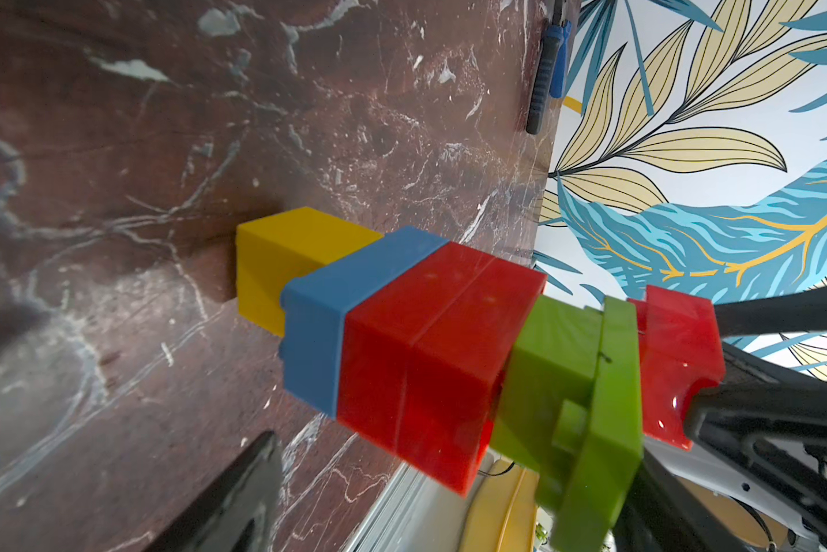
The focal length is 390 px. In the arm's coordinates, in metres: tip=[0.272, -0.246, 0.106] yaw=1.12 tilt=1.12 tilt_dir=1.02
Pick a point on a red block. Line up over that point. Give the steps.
Red block: at (459, 357)
Going straight down, the gripper lands at: (433, 440)
Gap right in the image ≈ 0.007 m
Gap up in the image ≈ 0.023 m
Image right, in the arm's axes = (cos(yaw), sin(yaw)) = (cos(1.12), sin(1.12)) = (0.436, 0.900)
Image up, in the arm's axes = (-sin(yaw), cos(yaw)) = (-0.900, 0.436)
Move = gap right × image right + gap up × image up = 0.007 × (0.436, 0.900) + 0.023 × (-0.900, 0.436) = (-0.018, 0.016) m
New position = tip + move = (0.272, -0.246) + (-0.018, 0.016) = (0.254, -0.230) m
Distance to move = √((-0.018)² + 0.016²) = 0.024 m
Already lined up (within 0.02 m)? 0.024 ≥ 0.02, so no
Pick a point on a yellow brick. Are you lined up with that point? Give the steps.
Yellow brick: at (289, 244)
Going straight down, the gripper lands at: (433, 440)
Gap right in the image ≈ 0.023 m, ignoring height (the point only appears left of the landing spot because of the viewpoint)
Gap up in the image ≈ 0.022 m
Image right, in the arm's axes = (cos(yaw), sin(yaw)) = (cos(1.12), sin(1.12)) = (0.436, 0.900)
Image up, in the arm's axes = (-sin(yaw), cos(yaw)) = (-0.900, 0.436)
Move = gap right × image right + gap up × image up = 0.023 × (0.436, 0.900) + 0.022 × (-0.900, 0.436) = (-0.010, 0.030) m
New position = tip + move = (0.272, -0.246) + (-0.010, 0.030) = (0.262, -0.216) m
Distance to move = √((-0.010)² + 0.030²) = 0.032 m
Lined up (within 0.02 m)? 0.032 ≥ 0.02, so no
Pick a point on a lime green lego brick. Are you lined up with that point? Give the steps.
Lime green lego brick: at (609, 458)
Going straight down, the gripper lands at: (433, 440)
Gap right in the image ≈ 0.000 m
Gap up in the image ≈ 0.021 m, ignoring height (the point only appears below the landing spot because of the viewpoint)
Image right, in the arm's axes = (cos(yaw), sin(yaw)) = (cos(1.12), sin(1.12)) = (0.436, 0.900)
Image up, in the arm's axes = (-sin(yaw), cos(yaw)) = (-0.900, 0.436)
Move = gap right × image right + gap up × image up = 0.000 × (0.436, 0.900) + 0.021 × (-0.900, 0.436) = (-0.019, 0.009) m
New position = tip + move = (0.272, -0.246) + (-0.019, 0.009) = (0.253, -0.237) m
Distance to move = √((-0.019)² + 0.009²) = 0.021 m
Lined up (within 0.02 m)? 0.021 ≥ 0.02, so no
